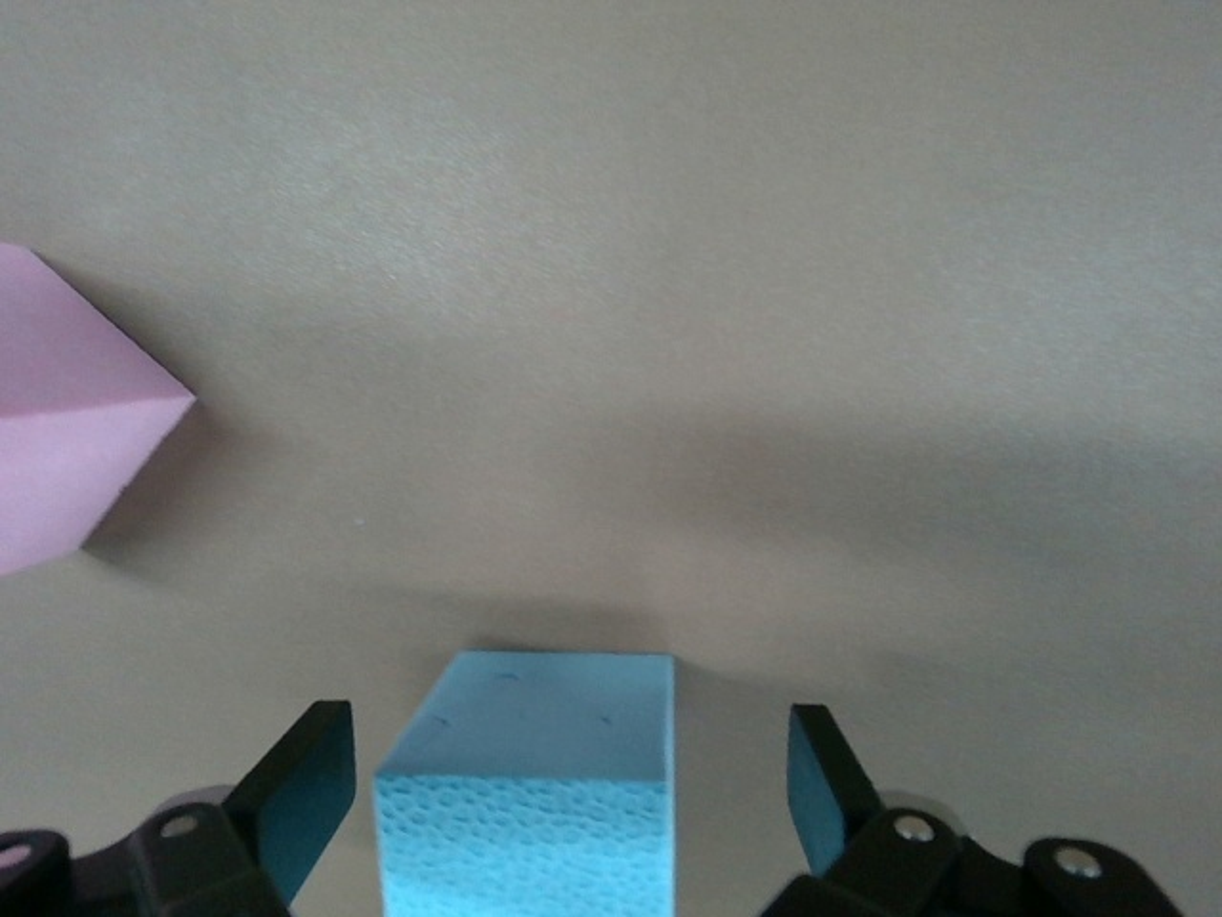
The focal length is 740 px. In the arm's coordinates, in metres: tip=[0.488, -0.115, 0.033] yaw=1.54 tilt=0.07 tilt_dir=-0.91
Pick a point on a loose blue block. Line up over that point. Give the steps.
Loose blue block: at (531, 784)
Where the gripper would land: (570, 746)
Error right in the picture ≈ -0.005 m
Error up in the picture ≈ 0.002 m
Picture right, in the arm's axes = (cos(yaw), sin(yaw)) = (cos(1.54), sin(1.54)) = (0.031, 1.000)
Picture up, in the arm's axes = (-sin(yaw), cos(yaw)) = (-1.000, 0.031)
Move = error right × picture right + error up × picture up = -0.005 × (0.031, 1.000) + 0.002 × (-1.000, 0.031) = (-0.002, -0.005) m
Goal = tip + move = (0.488, -0.115) + (-0.002, -0.005) = (0.486, -0.120) m
Length of the move = √((-0.002)² + (-0.005)²) = 0.005 m
Lined up to begin with (within 0.02 m)? 0.005 < 0.02, so yes
